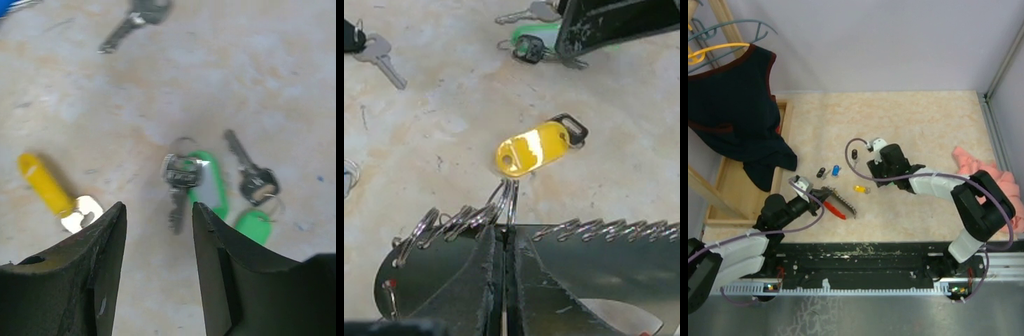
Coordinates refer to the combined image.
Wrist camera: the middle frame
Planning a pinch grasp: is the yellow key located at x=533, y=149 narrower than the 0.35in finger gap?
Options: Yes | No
No

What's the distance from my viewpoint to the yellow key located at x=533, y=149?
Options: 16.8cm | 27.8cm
27.8cm

